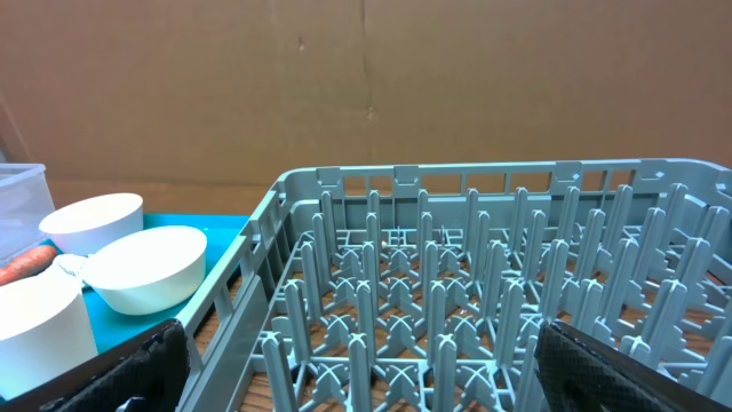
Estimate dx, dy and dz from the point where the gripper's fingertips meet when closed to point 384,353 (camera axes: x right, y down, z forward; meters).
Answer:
(0.019, 0.090, 0.218)

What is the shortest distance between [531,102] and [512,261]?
0.25m

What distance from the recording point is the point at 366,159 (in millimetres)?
632

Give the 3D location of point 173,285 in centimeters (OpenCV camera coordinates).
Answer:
(-18.9, 8.1, 36.9)

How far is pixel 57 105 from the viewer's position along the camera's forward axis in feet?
2.41

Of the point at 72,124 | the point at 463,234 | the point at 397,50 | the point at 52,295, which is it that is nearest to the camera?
the point at 52,295

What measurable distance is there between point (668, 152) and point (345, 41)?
0.49m

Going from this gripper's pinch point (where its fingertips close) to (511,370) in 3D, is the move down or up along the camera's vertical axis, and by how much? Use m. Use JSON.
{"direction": "down", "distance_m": 0.095}

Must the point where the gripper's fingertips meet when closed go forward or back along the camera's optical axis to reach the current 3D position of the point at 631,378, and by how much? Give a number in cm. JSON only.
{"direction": "back", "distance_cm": 3.0}

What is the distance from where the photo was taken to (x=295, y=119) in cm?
63.0

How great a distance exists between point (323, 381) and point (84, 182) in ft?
2.56

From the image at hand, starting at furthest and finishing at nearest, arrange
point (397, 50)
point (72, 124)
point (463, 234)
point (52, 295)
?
point (72, 124)
point (397, 50)
point (463, 234)
point (52, 295)

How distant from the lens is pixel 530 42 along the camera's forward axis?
50.5 centimetres

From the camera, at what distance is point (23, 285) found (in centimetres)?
28.8

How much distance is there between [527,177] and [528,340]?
0.773 ft

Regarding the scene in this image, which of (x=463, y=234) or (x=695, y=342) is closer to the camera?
(x=695, y=342)

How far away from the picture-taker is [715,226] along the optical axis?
381 millimetres

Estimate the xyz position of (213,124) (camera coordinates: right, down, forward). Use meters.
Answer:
(-0.271, -0.146, 0.671)

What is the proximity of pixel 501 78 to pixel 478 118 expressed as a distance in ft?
0.21

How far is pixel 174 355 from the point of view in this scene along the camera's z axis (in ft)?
0.29

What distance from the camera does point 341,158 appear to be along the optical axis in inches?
25.27

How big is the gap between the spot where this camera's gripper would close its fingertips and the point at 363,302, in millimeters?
180

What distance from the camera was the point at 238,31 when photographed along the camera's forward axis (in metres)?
0.59

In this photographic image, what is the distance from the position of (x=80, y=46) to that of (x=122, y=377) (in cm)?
82.0

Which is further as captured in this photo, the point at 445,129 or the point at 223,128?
the point at 223,128

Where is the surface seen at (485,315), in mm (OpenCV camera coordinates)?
(113, 101, 339)
